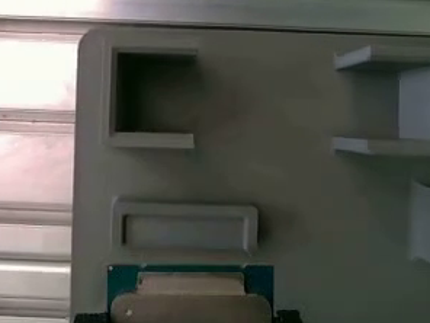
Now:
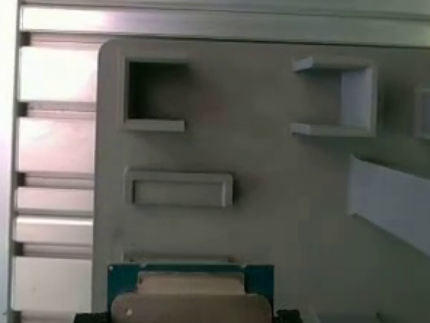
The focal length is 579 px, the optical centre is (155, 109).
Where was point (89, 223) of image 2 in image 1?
[65, 270]
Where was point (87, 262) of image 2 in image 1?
[64, 322]
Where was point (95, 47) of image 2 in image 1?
[74, 38]
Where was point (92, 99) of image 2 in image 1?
[70, 107]
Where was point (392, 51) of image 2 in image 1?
out of view
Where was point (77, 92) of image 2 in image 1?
[51, 97]
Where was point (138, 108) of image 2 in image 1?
[130, 118]
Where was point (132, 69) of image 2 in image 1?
[122, 65]
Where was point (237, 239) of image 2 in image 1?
hidden
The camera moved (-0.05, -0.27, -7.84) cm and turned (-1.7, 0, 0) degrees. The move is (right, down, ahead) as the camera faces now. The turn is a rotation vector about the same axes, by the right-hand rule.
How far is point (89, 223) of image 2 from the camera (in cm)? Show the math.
In image 1: (65, 270)
Lens distortion: small
Without the rotation = (65, 270) rotated by (1.7, 0, 0) degrees = (66, 252)
Disparity in y = 252 - 223 = 29 px
Pixels from centre = 252 - 109 = 143 px
Depth = (focal length · move down - pixels from centre · move ahead) / disparity = (579 · (-0.27) - 143 · (-7.84)) / 29 = (-156.33 - (-1121.12)) / 29 = 964.79 / 29 = 33.3 cm
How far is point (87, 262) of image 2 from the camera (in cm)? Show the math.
In image 1: (64, 322)
Lens distortion: small
Without the rotation = (64, 322) rotated by (1.7, 0, 0) degrees = (65, 303)
Disparity in y = 303 - 262 = 41 px
Pixels from centre = 303 - 109 = 194 px
Depth = (focal length · move down - pixels from centre · move ahead) / disparity = (579 · (-0.27) - 194 · (-7.84)) / 41 = (-156.33 - (-1520.96)) / 41 = 1364.63 / 41 = 33.3 cm
